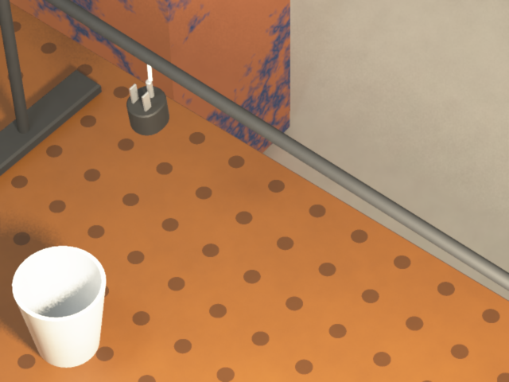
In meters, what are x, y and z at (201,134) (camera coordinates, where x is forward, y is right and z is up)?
(1.608, -0.045, 0.048)

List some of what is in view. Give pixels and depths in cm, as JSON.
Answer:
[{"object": "charger", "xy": [147, 109], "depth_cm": 140.6}]

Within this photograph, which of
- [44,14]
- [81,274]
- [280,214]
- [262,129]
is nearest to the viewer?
[262,129]

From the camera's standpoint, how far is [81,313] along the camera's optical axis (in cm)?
139.5

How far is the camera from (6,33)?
1502 millimetres

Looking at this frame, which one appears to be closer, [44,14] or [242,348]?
[242,348]

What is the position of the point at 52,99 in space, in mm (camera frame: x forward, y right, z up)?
(1620, -175, 79)

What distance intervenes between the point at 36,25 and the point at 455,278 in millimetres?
460

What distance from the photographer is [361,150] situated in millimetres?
2822

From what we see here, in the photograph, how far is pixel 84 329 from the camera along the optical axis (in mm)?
1416

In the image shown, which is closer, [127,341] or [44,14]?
[127,341]

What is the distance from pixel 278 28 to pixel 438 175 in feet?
1.127

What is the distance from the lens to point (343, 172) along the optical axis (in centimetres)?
130.3

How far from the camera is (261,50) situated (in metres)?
2.645

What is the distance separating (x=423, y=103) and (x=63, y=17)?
2.029 feet

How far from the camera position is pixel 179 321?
1.483 m

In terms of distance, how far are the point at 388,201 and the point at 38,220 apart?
0.379 meters

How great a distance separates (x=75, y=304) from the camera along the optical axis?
58.00 inches
